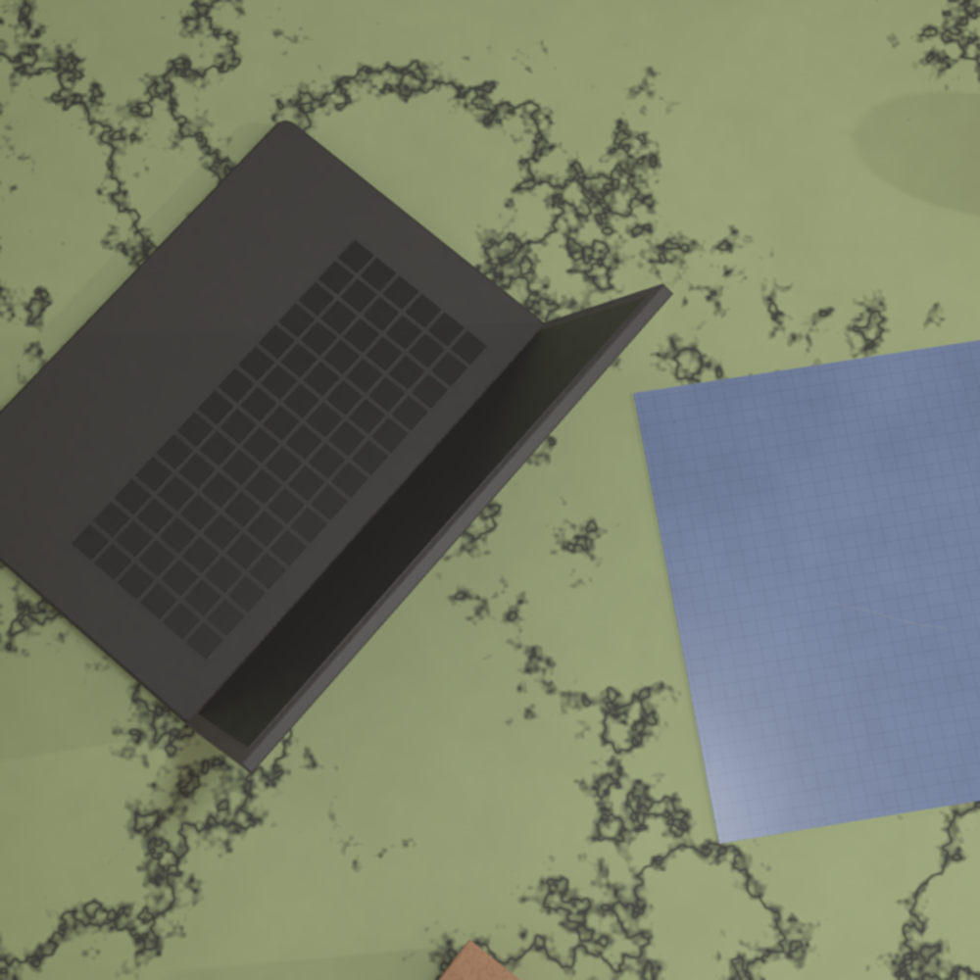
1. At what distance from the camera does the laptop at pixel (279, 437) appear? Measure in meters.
Its depth is about 1.21 metres.
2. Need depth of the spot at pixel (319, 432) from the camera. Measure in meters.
It's roughly 1.22 metres from the lens.
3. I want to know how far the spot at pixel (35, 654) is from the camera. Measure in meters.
The spot at pixel (35, 654) sits about 1.19 metres away.
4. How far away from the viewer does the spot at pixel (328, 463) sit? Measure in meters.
Its depth is about 1.21 metres.
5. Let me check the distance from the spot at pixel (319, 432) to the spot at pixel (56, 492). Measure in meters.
It's about 0.17 metres.
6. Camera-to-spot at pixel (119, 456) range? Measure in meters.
That's 1.21 metres.
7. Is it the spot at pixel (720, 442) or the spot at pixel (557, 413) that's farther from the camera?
Farther: the spot at pixel (720, 442)
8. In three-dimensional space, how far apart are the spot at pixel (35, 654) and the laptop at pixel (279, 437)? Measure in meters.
It's about 0.20 metres.
